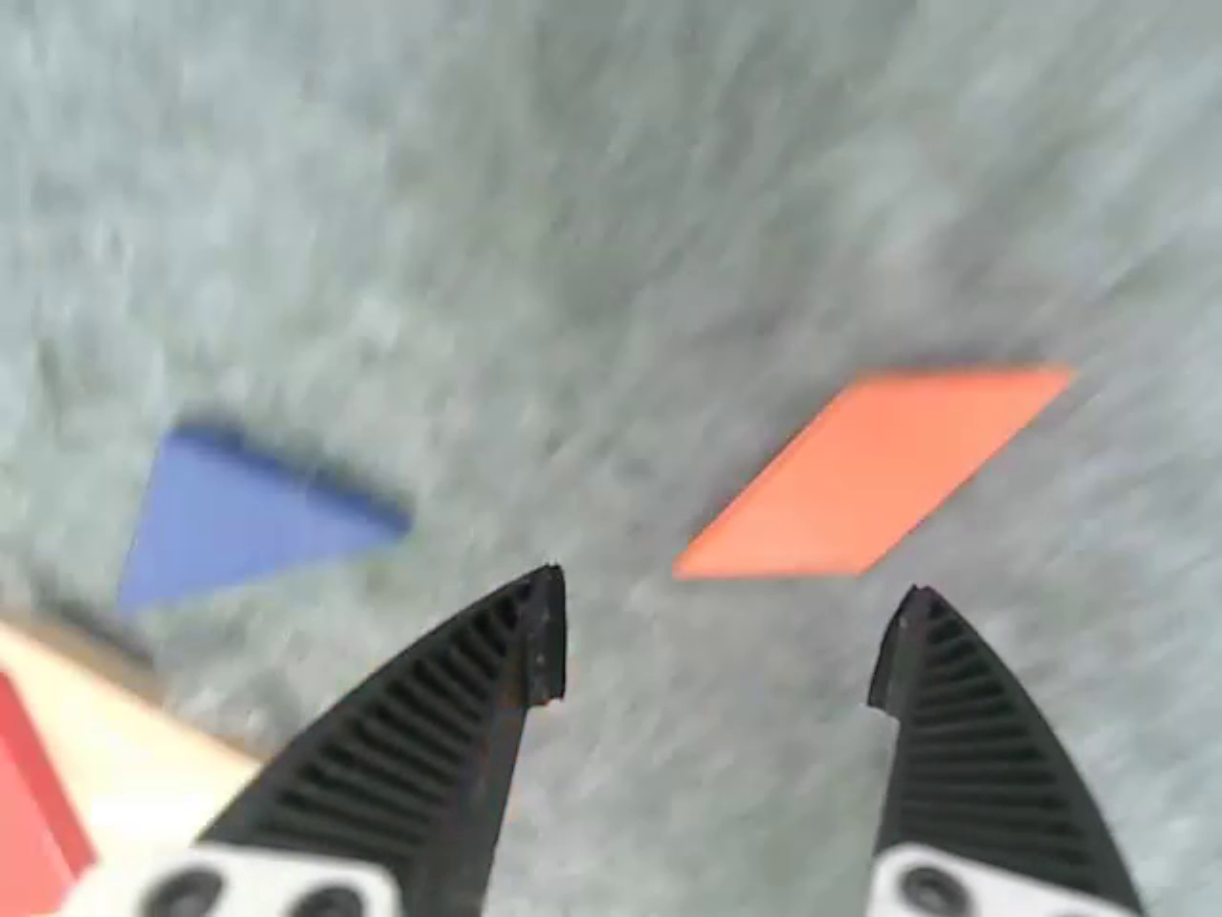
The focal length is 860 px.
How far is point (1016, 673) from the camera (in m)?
0.17
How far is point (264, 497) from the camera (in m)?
0.16
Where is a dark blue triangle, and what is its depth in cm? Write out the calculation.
Location: (239, 518)
Endpoints: (226, 423), (267, 574)
Size in pixels = sqrt((267 - 226)^2 + (574 - 423)^2) = 156 px
Actual size ≈ 3.1 cm
Distance from the camera = focal length * actual size / size in pixels = 860 * 3.1 / 156 = 17.1 cm
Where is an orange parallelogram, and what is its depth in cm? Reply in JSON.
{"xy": [877, 469], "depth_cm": 15.3}
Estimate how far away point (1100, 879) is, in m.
0.08
